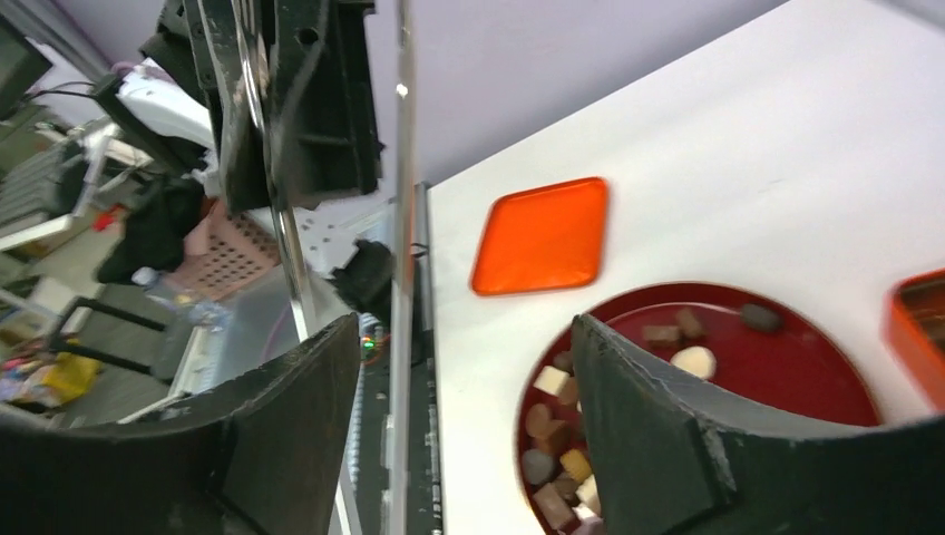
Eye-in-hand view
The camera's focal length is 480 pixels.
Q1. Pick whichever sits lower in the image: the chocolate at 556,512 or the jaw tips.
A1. The chocolate at 556,512.

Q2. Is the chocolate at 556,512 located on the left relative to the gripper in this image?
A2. Nope.

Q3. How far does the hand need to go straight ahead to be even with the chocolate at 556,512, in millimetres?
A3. About 21 millimetres.

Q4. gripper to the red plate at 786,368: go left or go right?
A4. Right.

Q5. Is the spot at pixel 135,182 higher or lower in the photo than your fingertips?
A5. Higher.

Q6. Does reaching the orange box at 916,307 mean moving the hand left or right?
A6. Right.

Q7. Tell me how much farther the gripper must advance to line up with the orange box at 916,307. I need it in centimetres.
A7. About 13.4 centimetres.

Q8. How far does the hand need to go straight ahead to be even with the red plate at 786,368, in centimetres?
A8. About 11.8 centimetres.

